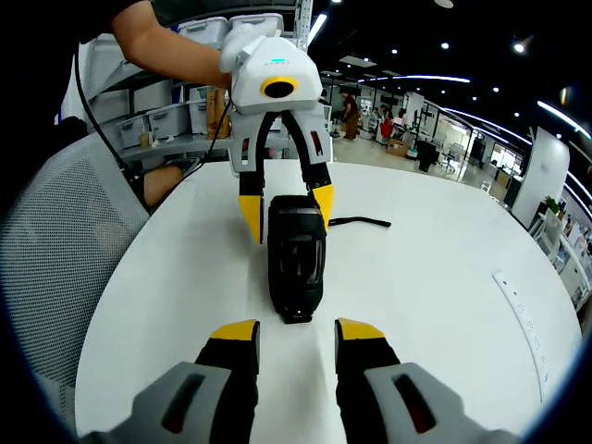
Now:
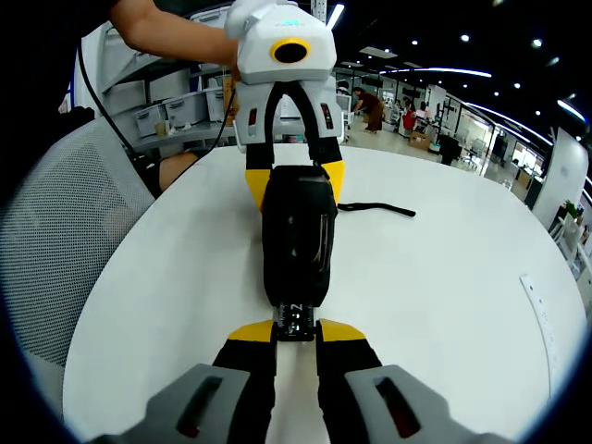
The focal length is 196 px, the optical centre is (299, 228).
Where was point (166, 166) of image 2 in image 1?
[150, 179]
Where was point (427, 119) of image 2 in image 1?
[405, 126]
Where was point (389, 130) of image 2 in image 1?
[367, 138]
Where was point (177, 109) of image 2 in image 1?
[160, 121]
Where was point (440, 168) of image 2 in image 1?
[418, 178]
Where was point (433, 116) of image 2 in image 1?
[410, 122]
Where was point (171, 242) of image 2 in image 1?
[174, 258]
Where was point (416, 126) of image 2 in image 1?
[394, 133]
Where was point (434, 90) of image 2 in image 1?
[412, 97]
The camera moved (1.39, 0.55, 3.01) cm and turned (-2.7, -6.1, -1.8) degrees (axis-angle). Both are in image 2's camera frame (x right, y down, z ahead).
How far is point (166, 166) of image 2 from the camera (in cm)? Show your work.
Same point in image 1: (150, 179)
Lens distortion: too large to triangulate
Estimated depth: about 78.3 cm
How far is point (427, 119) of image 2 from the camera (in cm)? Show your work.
Same point in image 1: (405, 126)
Lens distortion: too large to triangulate
Estimated depth: about 356.7 cm
